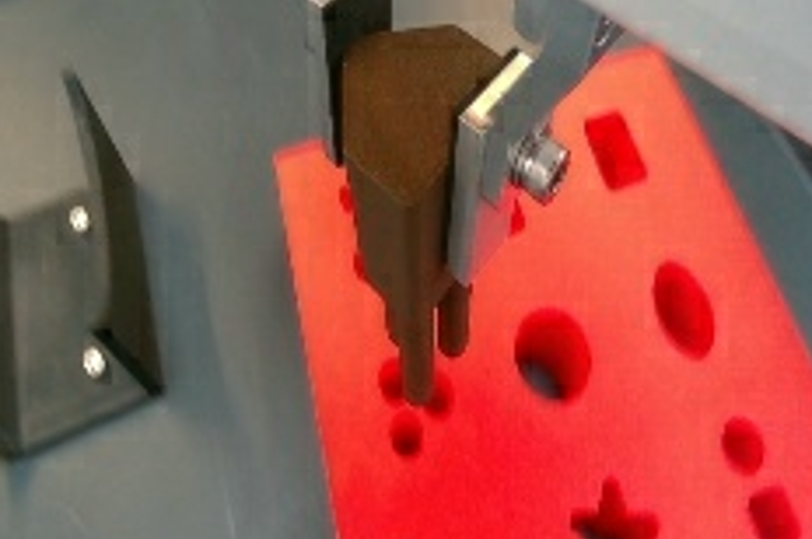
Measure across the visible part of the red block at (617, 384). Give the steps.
Real span ≈ 22.5 cm
Edges: (328, 468), (795, 333)
Span in the image = sqrt((795 - 328)^2 + (468 - 333)^2) = 486 px
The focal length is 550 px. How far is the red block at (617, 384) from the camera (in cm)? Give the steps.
Depth = focal length * real span / span in the image = 550 * 22.5 / 486 = 25.5 cm
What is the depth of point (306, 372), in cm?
30.8
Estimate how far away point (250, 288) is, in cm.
32.6
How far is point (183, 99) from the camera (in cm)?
37.4
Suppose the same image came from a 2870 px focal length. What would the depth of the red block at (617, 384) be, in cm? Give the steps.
Depth = focal length * real span / span in the image = 2870 * 22.5 / 486 = 132.9 cm
